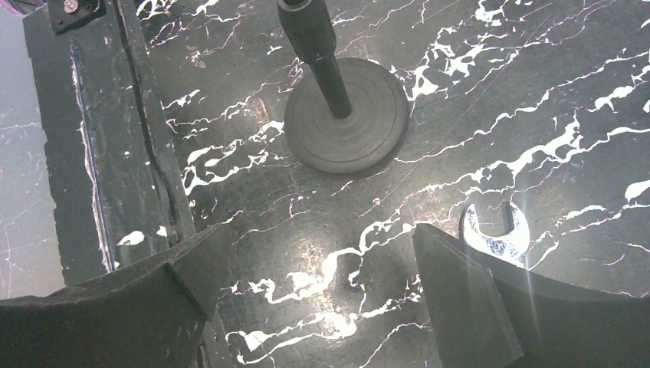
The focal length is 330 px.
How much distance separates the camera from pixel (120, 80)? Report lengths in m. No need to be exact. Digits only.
0.37
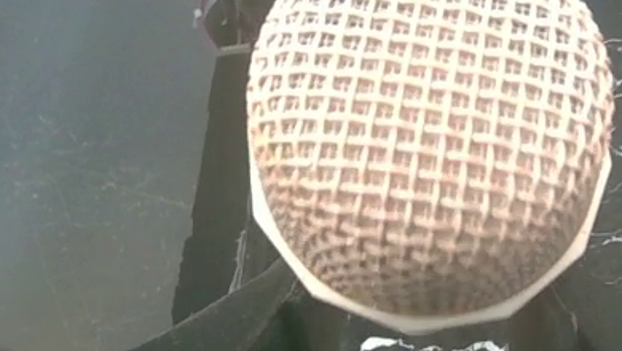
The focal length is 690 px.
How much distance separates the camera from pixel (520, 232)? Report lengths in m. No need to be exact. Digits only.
0.08
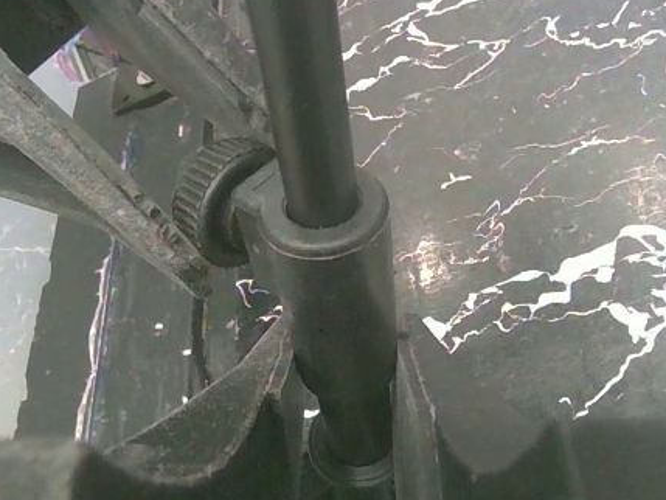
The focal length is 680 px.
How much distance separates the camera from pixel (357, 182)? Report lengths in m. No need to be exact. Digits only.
0.10
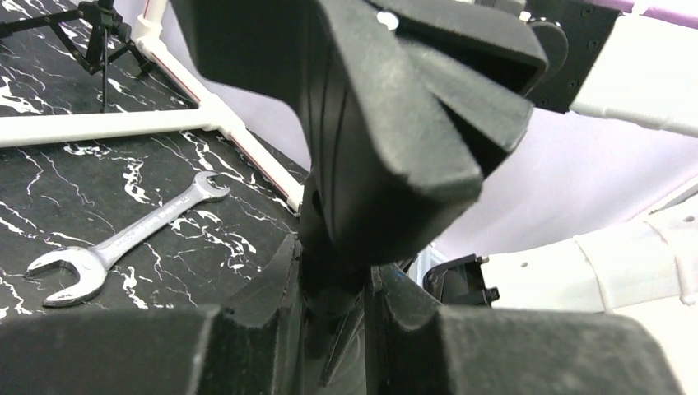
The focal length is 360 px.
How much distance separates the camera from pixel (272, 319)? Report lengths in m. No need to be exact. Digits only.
0.07
